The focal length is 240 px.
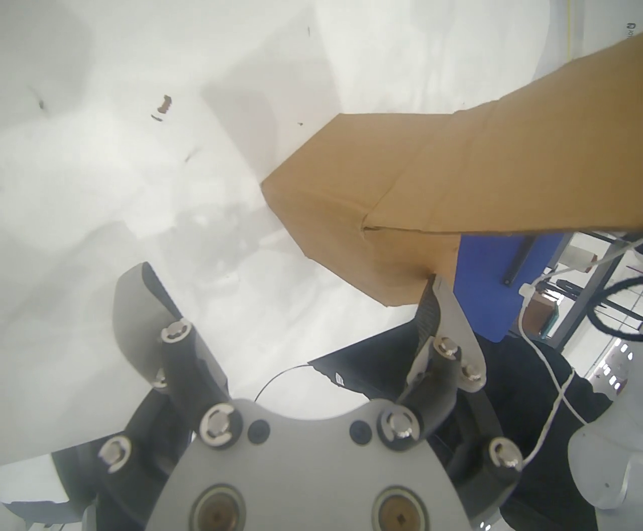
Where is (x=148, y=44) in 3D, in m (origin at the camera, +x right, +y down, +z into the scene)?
(-0.066, -0.089, 0.089)

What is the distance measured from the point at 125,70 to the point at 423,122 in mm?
133

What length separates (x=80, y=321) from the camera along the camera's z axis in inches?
4.59

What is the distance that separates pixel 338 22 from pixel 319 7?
1.6 centimetres

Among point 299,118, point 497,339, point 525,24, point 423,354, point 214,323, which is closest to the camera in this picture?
point 423,354

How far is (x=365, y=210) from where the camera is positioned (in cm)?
9.8

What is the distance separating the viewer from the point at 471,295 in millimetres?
562

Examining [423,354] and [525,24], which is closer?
[423,354]

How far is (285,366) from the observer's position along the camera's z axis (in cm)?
26.4

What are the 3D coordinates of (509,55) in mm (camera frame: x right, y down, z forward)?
(262, -279, 288)

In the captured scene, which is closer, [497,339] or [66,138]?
[66,138]

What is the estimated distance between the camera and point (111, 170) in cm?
10.0

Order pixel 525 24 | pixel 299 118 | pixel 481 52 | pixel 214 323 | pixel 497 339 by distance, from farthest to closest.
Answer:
pixel 497 339
pixel 525 24
pixel 481 52
pixel 214 323
pixel 299 118

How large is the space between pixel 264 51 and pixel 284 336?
0.215 m

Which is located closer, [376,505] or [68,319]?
[376,505]

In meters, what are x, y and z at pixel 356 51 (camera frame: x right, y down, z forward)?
(0.029, -0.139, 0.150)

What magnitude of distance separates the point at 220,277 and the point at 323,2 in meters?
0.172

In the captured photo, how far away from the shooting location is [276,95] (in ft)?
0.432

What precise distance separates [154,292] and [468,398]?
11.4 cm

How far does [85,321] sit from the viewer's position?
0.388 ft

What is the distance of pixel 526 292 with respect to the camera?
1.637ft

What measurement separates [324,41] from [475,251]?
0.569 metres

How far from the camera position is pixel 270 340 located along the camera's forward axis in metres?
0.226
